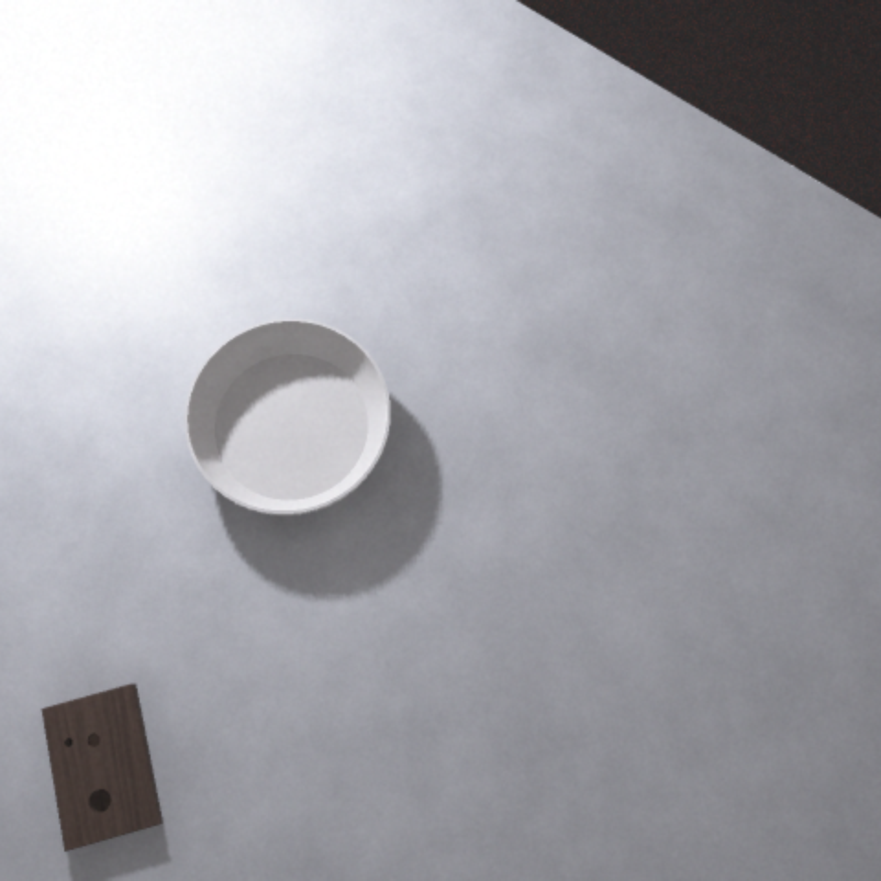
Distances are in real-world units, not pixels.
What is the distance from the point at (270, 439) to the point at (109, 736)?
Approximately 23.1 cm.
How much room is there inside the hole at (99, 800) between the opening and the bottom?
Approximately 0.8 cm.
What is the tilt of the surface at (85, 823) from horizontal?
Approximately 0°.
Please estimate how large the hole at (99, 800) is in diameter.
Approximately 1.4 cm.
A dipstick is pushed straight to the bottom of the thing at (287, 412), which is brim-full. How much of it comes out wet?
Approximately 2.8 cm.
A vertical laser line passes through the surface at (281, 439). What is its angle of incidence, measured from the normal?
Approximately 0°.
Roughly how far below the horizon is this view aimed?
Approximately 72°.
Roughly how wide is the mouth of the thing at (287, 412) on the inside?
Approximately 14.1 cm.
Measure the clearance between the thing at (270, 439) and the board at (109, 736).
Approximately 13.9 cm.
